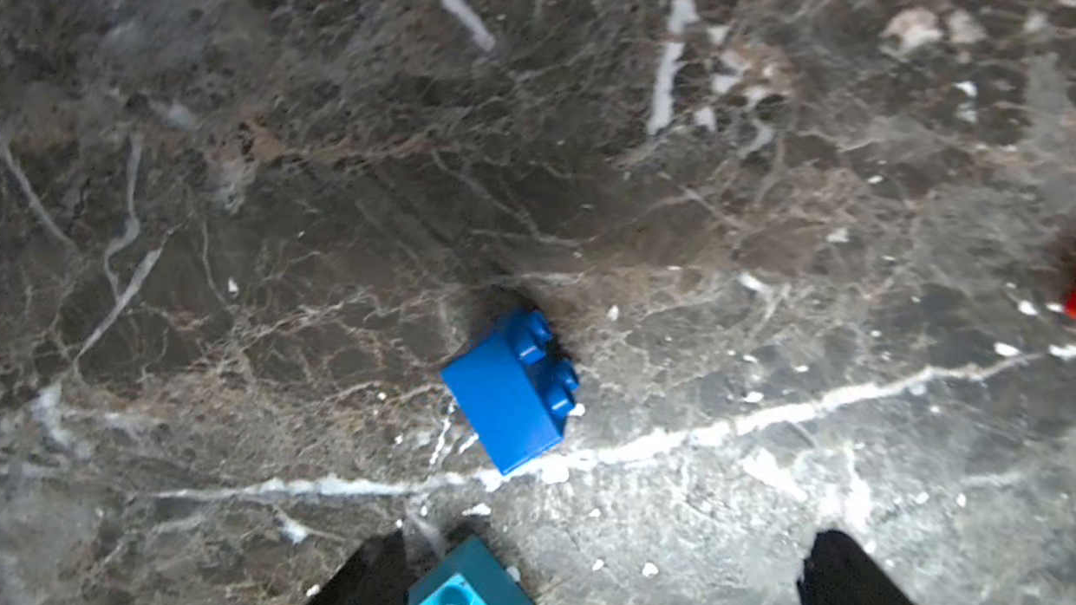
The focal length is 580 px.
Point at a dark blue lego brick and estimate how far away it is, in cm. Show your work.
Location: (510, 381)
Opposite edges: (487, 336), (552, 446)
Apparent size = sqrt((552 - 487)**2 + (446 - 336)**2) = 128 px
Physical size ~ 3.2 cm
Distance from the camera = focal length * physical size / apparent size = 580 * 3.2 / 128 = 14.5 cm
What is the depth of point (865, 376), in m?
0.178
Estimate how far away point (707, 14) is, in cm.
17.2
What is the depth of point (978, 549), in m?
0.181
